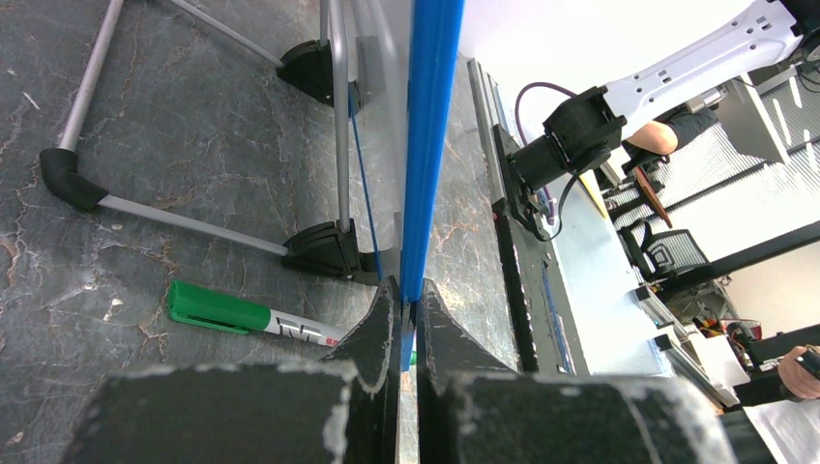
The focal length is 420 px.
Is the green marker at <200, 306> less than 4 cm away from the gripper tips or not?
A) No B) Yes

A

